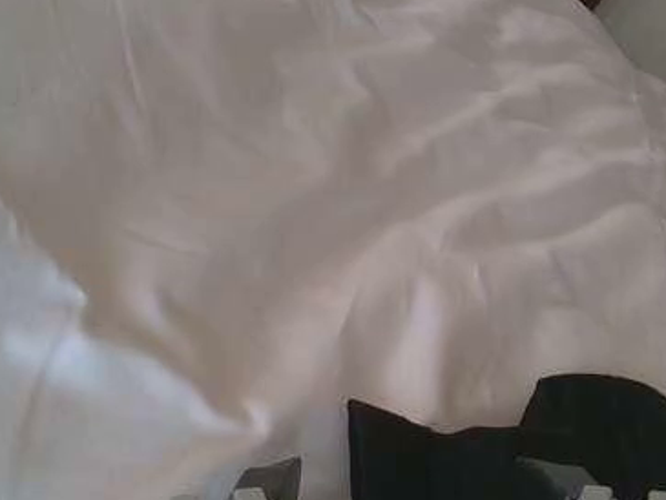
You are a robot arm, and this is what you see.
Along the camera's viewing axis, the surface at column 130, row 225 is 0.252 metres out.
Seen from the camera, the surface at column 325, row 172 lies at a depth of 0.366 metres.
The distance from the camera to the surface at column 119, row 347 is 0.219 metres.
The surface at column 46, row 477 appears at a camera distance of 0.179 metres.
